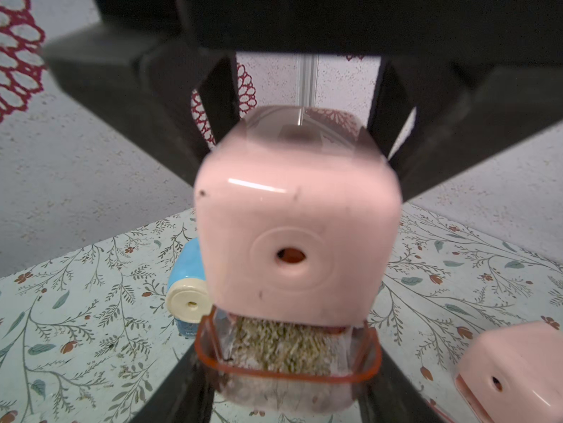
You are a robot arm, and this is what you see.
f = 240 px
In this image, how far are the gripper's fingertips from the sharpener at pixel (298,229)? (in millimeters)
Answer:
61
